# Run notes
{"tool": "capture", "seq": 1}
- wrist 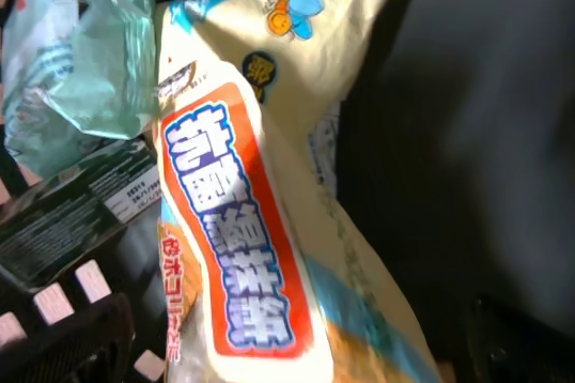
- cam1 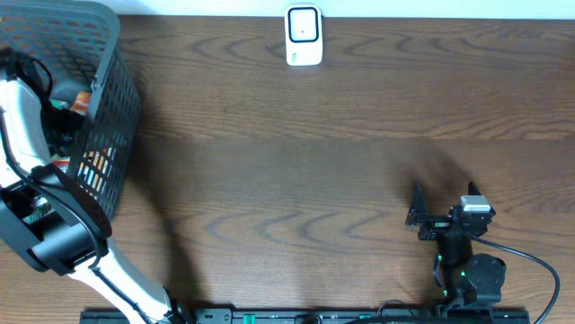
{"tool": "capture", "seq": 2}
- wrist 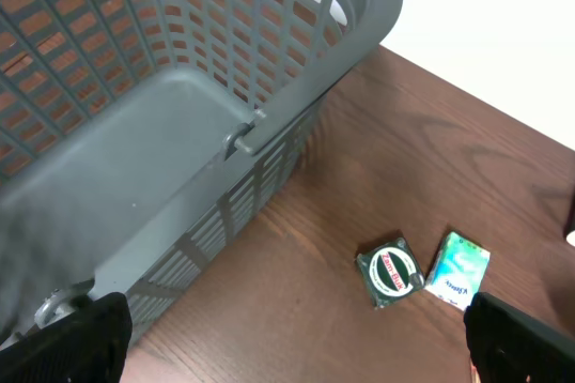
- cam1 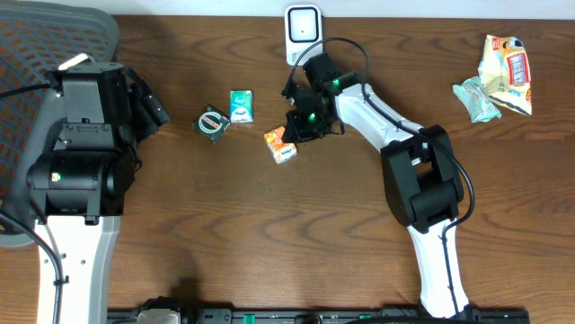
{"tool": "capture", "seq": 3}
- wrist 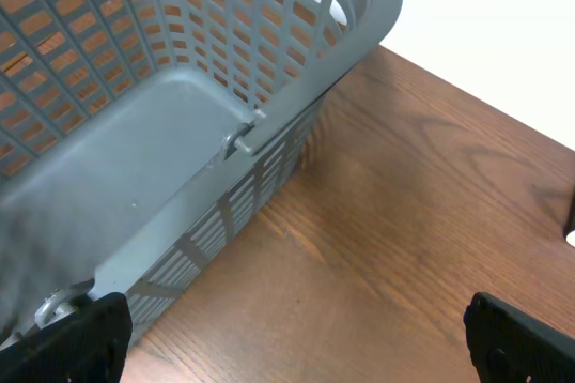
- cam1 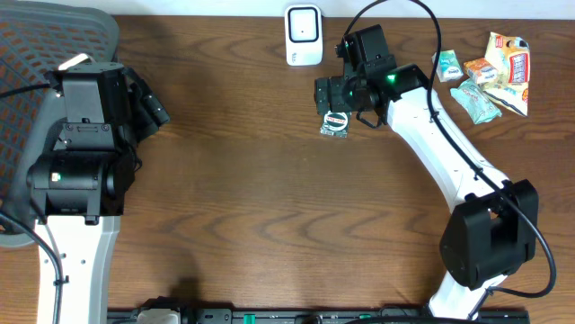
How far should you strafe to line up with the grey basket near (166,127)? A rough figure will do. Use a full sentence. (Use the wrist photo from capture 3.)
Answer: The side offset from the fingertips to the grey basket near (166,127) works out to 167 mm to the left.
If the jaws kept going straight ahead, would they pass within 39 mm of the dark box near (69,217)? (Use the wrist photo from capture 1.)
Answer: nope
